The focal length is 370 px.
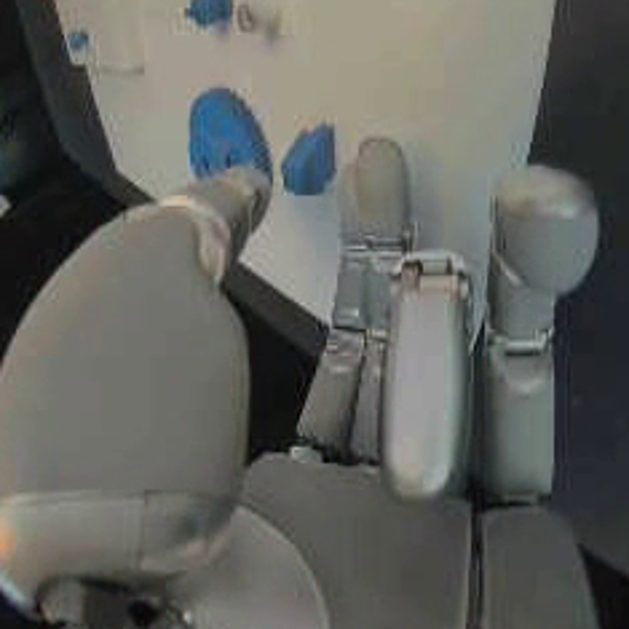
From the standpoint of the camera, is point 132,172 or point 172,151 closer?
point 172,151

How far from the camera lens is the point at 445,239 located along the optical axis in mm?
146

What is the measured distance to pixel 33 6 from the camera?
33.4 centimetres

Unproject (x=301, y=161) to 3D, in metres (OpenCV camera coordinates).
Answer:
(-0.005, -0.048, 0.137)

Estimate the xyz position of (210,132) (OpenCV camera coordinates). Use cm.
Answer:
(-5.7, -7.9, 18.1)

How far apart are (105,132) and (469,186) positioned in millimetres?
387

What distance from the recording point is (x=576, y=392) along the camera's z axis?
145mm

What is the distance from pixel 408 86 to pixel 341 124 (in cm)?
3.6

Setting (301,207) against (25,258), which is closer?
(301,207)

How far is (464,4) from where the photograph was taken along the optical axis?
0.291 feet

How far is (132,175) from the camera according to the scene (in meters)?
0.347

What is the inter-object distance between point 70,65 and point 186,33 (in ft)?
0.931

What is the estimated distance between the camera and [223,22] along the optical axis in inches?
5.90

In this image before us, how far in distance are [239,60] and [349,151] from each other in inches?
2.75

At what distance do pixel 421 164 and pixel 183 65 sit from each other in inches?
6.12

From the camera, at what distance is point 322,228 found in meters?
0.190

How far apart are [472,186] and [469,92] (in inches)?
1.16

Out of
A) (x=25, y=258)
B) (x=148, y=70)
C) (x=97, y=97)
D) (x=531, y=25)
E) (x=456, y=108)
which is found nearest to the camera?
(x=531, y=25)

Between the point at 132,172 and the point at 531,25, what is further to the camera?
the point at 132,172

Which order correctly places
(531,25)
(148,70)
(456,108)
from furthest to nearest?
(148,70) → (456,108) → (531,25)

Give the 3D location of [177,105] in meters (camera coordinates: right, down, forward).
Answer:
(-0.094, -0.115, 0.219)

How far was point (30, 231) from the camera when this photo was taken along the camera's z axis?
93.0cm

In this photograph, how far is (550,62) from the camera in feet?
0.278
